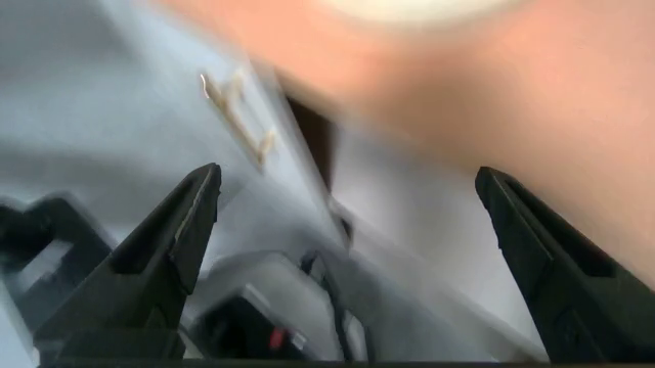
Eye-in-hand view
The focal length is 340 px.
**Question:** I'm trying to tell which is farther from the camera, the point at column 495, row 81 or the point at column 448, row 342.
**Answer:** The point at column 448, row 342

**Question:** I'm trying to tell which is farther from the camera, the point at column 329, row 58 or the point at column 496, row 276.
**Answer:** The point at column 496, row 276

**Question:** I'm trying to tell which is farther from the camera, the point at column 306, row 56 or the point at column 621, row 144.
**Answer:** The point at column 306, row 56

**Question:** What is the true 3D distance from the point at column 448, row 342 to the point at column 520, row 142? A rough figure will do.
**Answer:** Approx. 761 mm

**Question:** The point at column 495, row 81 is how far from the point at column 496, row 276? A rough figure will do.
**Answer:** Approx. 358 mm

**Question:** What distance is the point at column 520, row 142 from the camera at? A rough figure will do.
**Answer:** Approx. 184 mm

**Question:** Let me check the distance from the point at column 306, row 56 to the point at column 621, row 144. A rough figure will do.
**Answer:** Approx. 195 mm

